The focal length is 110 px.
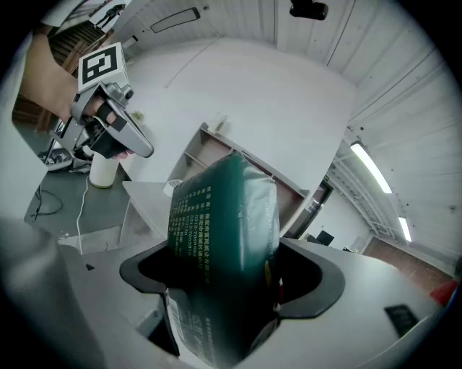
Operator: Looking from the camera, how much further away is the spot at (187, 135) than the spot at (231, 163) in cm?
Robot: 83.6
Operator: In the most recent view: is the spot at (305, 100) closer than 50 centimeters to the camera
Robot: no
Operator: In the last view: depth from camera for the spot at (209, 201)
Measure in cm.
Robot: 7.3
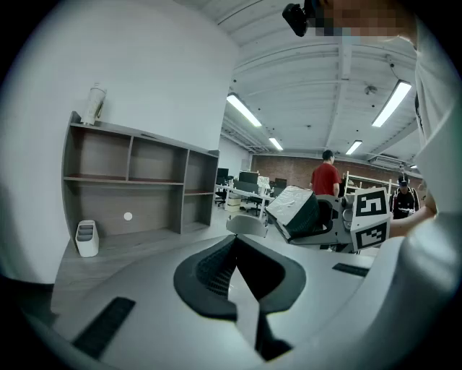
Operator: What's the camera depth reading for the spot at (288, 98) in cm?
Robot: 185.5
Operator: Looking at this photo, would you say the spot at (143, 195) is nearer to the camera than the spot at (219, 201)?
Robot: yes
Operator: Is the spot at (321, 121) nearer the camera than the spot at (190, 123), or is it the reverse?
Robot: spot at (190, 123)
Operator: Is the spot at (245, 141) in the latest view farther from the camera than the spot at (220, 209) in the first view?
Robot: yes
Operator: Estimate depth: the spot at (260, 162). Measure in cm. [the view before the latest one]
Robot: 78.8
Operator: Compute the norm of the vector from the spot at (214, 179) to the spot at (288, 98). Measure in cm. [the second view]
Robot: 248.9
